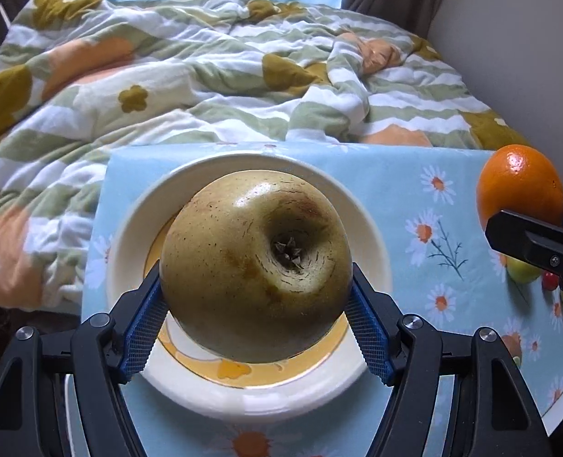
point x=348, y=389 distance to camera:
7.3 inches
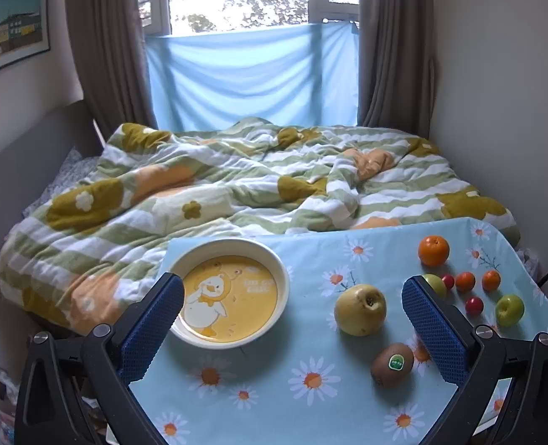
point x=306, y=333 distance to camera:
13.1 inches
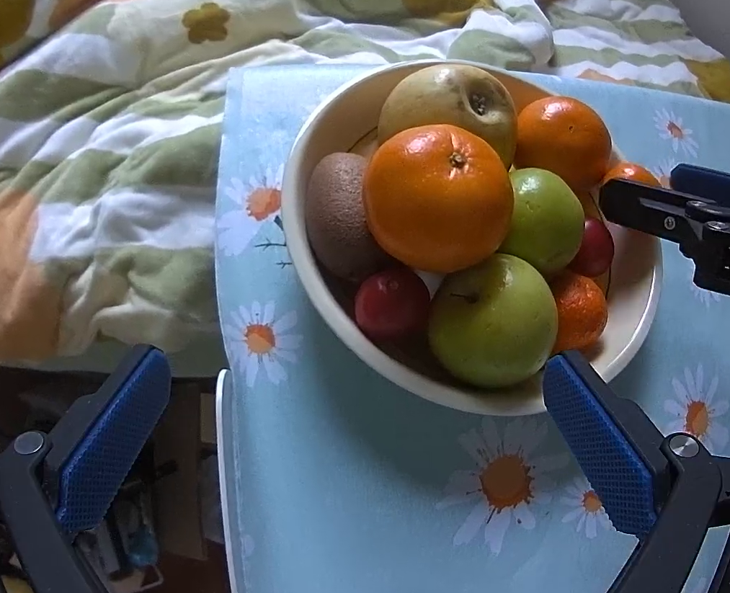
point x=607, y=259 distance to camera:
8.1 inches
